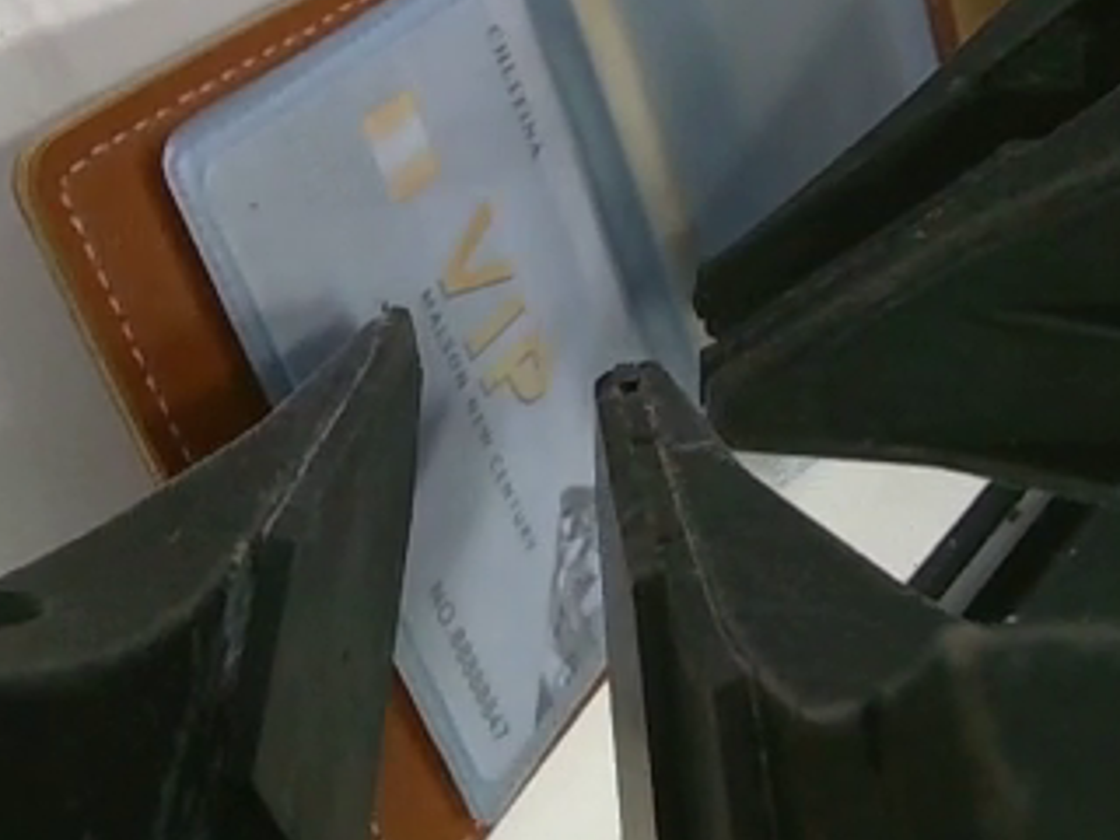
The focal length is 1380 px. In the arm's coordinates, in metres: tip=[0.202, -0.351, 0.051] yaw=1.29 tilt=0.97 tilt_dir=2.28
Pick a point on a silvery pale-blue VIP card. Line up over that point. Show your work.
Silvery pale-blue VIP card: at (400, 169)
Going straight down, the gripper lands at: (417, 365)
Error right in the picture ≈ -0.001 m
Error up in the picture ≈ 0.024 m
Picture right, in the arm's axes = (cos(yaw), sin(yaw)) = (cos(1.29), sin(1.29)) = (0.277, 0.961)
Picture up, in the arm's axes = (-sin(yaw), cos(yaw)) = (-0.961, 0.277)
Move = error right × picture right + error up × picture up = -0.001 × (0.277, 0.961) + 0.024 × (-0.961, 0.277) = (-0.023, 0.006) m
Target = tip + move = (0.202, -0.351) + (-0.023, 0.006) = (0.179, -0.345) m
Distance to move = √((-0.023)² + 0.006²) = 0.024 m
Lined up before moving (within 0.02 m)? 0.024 ≥ 0.02, so no
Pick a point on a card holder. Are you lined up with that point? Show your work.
Card holder: at (127, 264)
Going straight down, the gripper lands at: (417, 365)
Error right in the picture ≈ -0.034 m
Error up in the picture ≈ 0.015 m
Picture right, in the arm's axes = (cos(yaw), sin(yaw)) = (cos(1.29), sin(1.29)) = (0.277, 0.961)
Picture up, in the arm's axes = (-sin(yaw), cos(yaw)) = (-0.961, 0.277)
Move = error right × picture right + error up × picture up = -0.034 × (0.277, 0.961) + 0.015 × (-0.961, 0.277) = (-0.024, -0.029) m
Target = tip + move = (0.202, -0.351) + (-0.024, -0.029) = (0.178, -0.380) m
Distance to move = √((-0.024)² + (-0.029)²) = 0.038 m
Lined up (within 0.02 m)? 0.038 ≥ 0.02, so no
